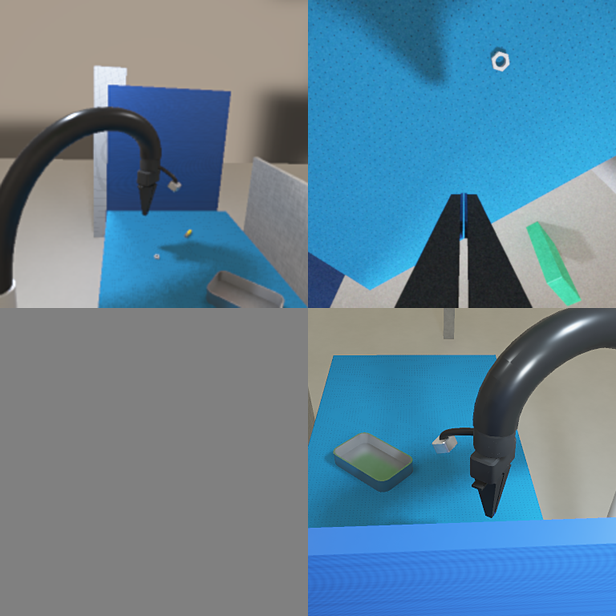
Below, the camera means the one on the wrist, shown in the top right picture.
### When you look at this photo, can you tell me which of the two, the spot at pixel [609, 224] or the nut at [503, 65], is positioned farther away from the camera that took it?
The spot at pixel [609, 224]

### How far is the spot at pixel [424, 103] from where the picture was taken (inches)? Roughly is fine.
10 in

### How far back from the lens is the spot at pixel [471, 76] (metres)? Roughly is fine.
0.24 m

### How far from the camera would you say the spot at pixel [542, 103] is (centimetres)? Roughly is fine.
25 cm

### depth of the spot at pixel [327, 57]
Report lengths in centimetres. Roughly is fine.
23 cm

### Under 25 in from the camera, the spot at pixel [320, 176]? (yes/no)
Yes

